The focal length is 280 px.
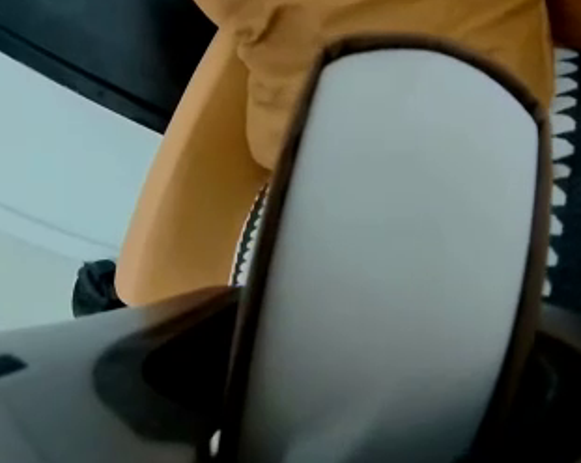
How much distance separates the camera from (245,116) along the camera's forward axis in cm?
38.7

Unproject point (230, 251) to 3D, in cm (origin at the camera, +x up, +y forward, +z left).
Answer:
(-3.2, 45.0, 9.2)

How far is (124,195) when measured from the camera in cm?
88.7

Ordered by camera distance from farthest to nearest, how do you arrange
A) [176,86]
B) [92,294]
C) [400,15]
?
[92,294], [176,86], [400,15]

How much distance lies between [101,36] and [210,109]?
31.3 cm

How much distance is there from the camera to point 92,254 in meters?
0.917

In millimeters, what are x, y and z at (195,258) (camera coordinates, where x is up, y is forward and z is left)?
(-43, 427, 140)

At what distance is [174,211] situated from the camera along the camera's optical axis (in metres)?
0.395

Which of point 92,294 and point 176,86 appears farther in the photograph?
point 92,294

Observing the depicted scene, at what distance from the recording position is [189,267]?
42.6 cm

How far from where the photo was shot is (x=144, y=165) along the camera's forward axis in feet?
2.871

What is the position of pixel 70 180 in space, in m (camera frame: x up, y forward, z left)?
(0.121, 0.799, 0.710)

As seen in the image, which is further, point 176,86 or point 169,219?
point 176,86

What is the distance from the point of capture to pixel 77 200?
831mm

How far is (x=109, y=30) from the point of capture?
0.407 metres

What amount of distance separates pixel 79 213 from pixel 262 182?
2.520 feet

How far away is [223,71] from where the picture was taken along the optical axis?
0.351 metres

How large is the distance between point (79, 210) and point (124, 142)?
0.883ft

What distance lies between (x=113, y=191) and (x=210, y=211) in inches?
25.64

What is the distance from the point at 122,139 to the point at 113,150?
4.7 centimetres

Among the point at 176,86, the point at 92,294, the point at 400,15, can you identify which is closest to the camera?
the point at 400,15

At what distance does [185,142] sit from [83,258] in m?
0.812

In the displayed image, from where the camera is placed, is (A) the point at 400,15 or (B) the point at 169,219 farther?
(B) the point at 169,219
